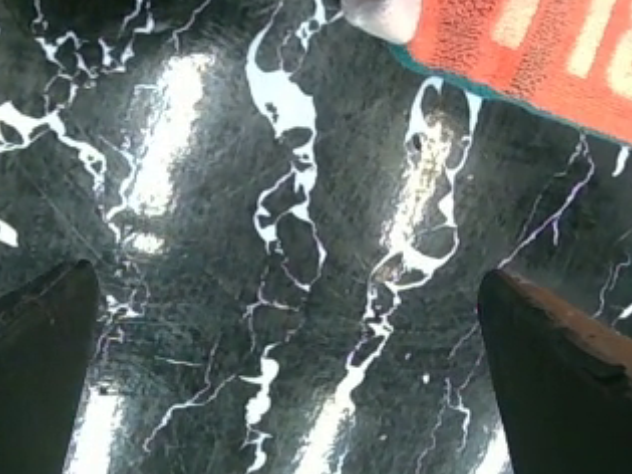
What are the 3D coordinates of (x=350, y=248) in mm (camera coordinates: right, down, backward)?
(11, 3, -259)

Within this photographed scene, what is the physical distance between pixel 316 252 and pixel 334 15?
7.8cm

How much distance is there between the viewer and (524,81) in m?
0.229

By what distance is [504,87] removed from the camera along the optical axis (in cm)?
22.8

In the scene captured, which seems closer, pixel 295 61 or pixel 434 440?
pixel 295 61

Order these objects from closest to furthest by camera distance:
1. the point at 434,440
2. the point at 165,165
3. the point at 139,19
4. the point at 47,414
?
the point at 47,414, the point at 139,19, the point at 165,165, the point at 434,440

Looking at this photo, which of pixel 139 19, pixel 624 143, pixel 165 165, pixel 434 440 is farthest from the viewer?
pixel 434 440

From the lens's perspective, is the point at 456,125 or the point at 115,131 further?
the point at 456,125

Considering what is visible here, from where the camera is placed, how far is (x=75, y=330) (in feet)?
0.445

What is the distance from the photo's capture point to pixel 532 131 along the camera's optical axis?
0.258 m

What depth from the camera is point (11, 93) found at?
0.655 ft

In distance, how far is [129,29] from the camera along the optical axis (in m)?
0.201

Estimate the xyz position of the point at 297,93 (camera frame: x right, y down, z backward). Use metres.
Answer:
(-0.005, -0.042, -0.224)

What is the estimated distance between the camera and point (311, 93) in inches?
8.89

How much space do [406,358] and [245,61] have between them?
132mm

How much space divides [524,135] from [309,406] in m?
0.123

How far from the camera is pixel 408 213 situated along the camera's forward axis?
0.259m

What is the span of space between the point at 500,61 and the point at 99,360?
0.506 ft

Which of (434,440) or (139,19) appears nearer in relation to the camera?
(139,19)

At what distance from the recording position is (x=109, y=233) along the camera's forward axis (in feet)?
0.752

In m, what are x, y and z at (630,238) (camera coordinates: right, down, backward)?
(0.118, 0.000, -0.297)

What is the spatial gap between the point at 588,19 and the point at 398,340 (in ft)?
0.419

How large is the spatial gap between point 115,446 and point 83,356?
5.55 inches
